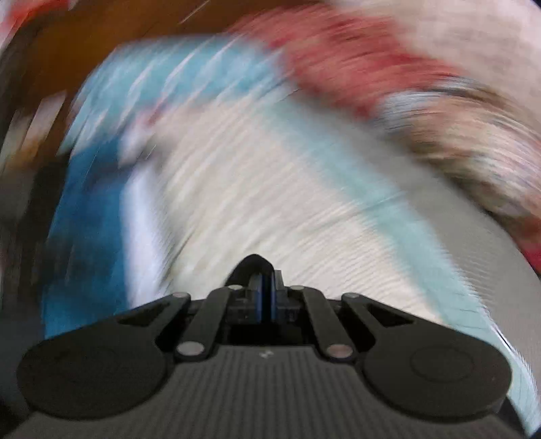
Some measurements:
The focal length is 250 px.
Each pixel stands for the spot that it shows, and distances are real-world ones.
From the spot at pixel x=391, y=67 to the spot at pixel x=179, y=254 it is 86.8 cm.
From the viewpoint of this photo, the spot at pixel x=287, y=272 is 28.1 cm away.
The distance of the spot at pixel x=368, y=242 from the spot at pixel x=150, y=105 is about 60.2 cm.
